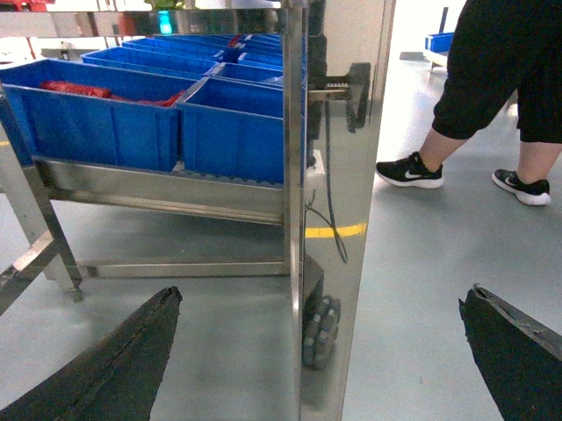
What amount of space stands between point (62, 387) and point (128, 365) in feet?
0.04

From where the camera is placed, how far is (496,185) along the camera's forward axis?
151.5 cm

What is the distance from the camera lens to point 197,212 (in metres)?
0.90

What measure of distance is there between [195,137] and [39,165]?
0.37m

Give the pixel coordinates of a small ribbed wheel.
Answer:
[317, 331]

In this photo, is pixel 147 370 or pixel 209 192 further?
pixel 209 192

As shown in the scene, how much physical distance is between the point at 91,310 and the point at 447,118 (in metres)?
1.26

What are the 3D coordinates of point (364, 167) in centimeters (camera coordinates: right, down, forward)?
(4.3, -2.9, 19.3)

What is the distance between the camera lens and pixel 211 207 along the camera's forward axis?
35.19 inches

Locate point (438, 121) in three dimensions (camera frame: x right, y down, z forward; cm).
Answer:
(55.6, -35.7, 127.6)

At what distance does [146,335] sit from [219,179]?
32.06 inches

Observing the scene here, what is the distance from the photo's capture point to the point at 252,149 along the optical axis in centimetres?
86.7

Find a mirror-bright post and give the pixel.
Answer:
(338,210)

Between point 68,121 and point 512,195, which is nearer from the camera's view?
point 68,121

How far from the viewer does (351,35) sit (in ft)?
0.50

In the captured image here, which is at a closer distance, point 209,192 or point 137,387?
point 137,387

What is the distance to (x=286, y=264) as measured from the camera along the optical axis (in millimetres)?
930

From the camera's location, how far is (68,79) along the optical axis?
106.4cm

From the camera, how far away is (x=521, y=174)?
1.41m
